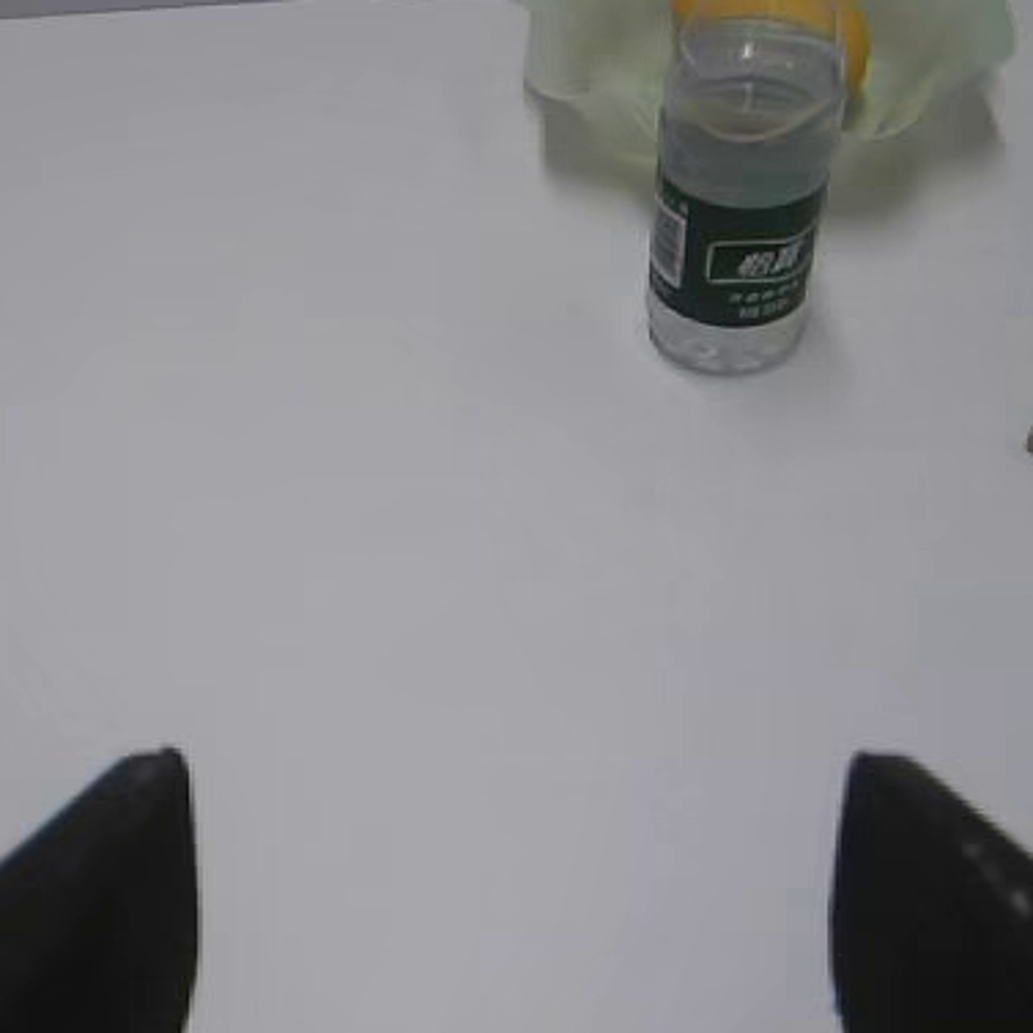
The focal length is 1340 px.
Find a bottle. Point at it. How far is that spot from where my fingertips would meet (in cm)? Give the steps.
Where the fingertips would meet: at (505, 843), depth ≈ 12.0 cm
Bottle: at (757, 78), depth ≈ 41.7 cm
Ahead = object depth - fingertip depth = 41.7 - 12.0 = 29.7 cm
Right of the fingertips ≈ 8.3 cm
Down from the fingertips ≈ -15.8 cm
Distance = √(ahead² + right² + down²) = √(29.7² + 8.3² + (-15.8)²) = 34.6 cm
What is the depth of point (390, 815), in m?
0.384
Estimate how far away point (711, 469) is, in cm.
46.7
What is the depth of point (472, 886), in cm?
36.8
